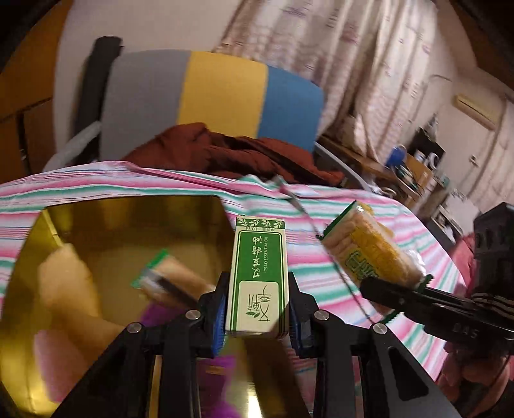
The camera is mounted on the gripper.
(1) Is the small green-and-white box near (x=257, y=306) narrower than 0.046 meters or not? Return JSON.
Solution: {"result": true}
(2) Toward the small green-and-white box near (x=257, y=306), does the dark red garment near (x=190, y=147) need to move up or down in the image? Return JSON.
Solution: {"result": "down"}
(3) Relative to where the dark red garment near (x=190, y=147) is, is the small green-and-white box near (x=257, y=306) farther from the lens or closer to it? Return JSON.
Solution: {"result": "closer"}
